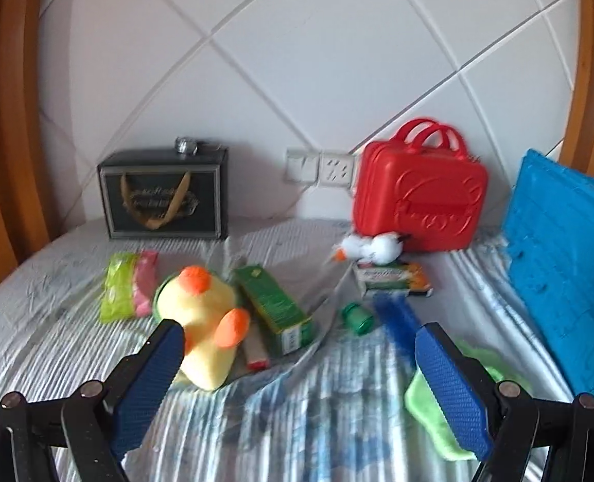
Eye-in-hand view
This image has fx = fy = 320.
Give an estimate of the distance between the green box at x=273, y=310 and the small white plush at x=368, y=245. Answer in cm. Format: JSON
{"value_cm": 25.0}
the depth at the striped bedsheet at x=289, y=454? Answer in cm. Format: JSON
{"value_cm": 29.2}
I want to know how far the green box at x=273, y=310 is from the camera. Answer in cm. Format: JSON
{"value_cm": 42.5}
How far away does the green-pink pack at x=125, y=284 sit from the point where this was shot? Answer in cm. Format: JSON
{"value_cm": 44.7}
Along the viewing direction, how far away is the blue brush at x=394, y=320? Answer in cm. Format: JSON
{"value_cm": 46.8}
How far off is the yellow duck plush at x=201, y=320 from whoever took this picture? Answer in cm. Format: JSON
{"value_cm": 35.9}
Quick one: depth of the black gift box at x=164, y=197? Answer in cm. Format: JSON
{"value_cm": 59.3}
